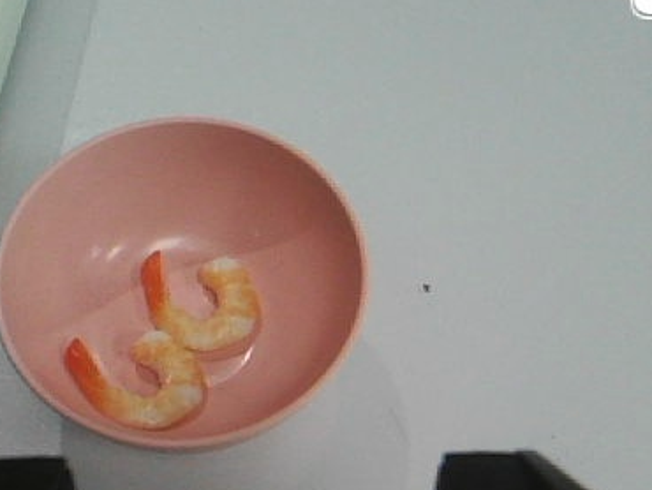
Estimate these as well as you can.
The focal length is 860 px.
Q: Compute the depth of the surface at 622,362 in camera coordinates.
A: 14.4 inches.
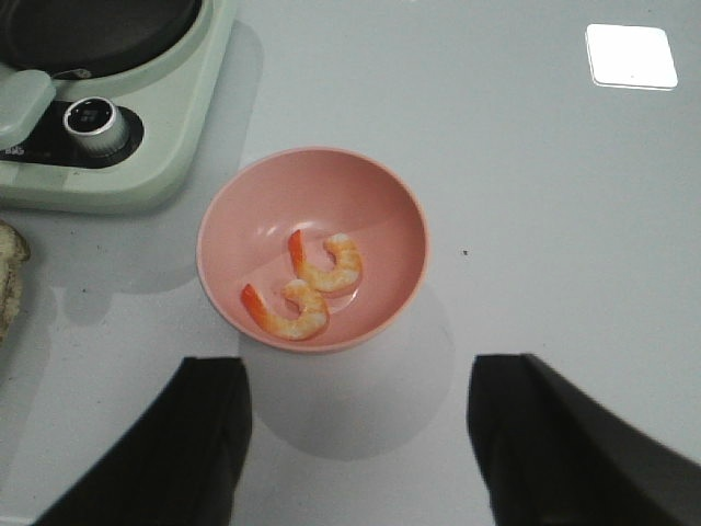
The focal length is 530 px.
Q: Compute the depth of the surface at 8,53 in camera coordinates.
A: 14.5 inches.
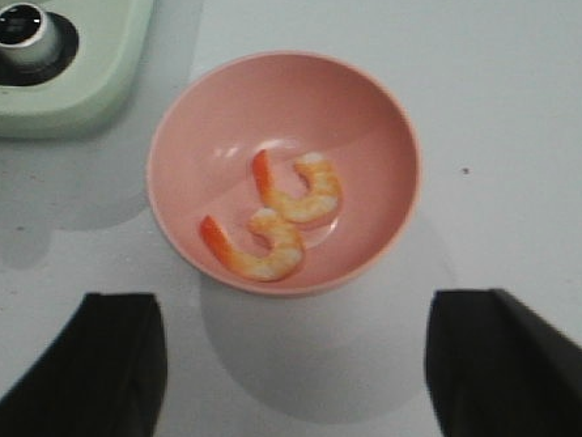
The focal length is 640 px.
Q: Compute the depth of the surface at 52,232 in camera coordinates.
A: 14.5 inches.
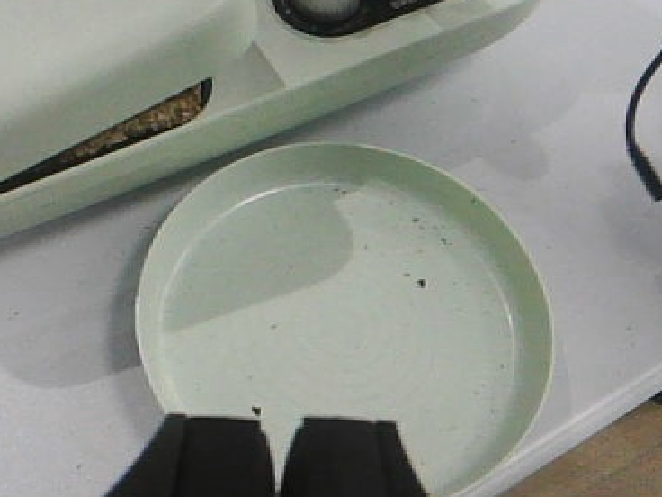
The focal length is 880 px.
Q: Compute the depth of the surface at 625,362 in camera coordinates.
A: 16.5 inches.
